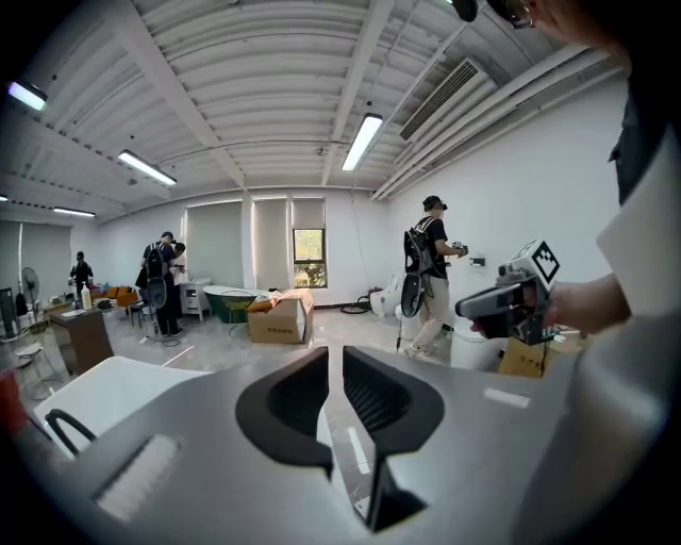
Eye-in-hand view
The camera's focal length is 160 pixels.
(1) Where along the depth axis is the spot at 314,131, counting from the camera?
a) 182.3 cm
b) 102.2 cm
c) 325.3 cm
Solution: a
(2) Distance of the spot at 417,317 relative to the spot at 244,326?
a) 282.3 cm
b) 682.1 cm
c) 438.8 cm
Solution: a
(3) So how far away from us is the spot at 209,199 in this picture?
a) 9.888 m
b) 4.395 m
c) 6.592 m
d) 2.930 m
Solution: d
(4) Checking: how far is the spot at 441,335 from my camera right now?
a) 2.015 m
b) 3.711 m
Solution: a
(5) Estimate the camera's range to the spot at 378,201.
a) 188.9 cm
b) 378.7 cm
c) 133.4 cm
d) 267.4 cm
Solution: b
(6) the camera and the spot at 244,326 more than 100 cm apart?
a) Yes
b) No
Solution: a
